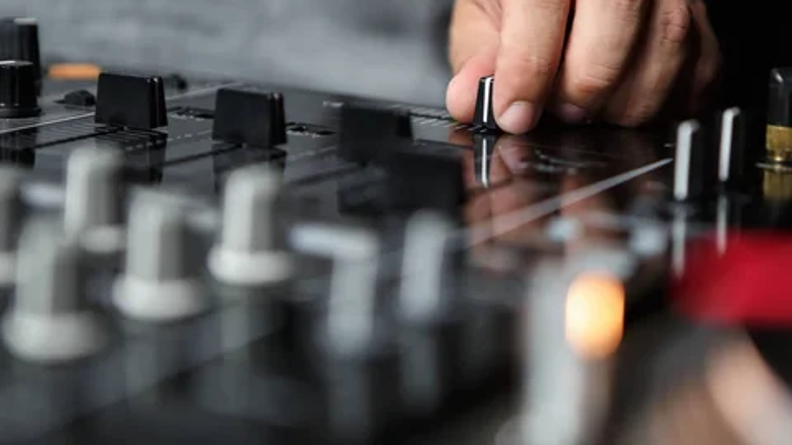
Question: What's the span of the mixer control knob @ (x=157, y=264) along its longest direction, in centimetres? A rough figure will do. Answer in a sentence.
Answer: From one end to the other, the mixer control knob @ (x=157, y=264) is roughly 2 cm.

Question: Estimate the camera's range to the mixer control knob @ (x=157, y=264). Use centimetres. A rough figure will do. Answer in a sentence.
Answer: The camera depth at the mixer control knob @ (x=157, y=264) is 33 cm.

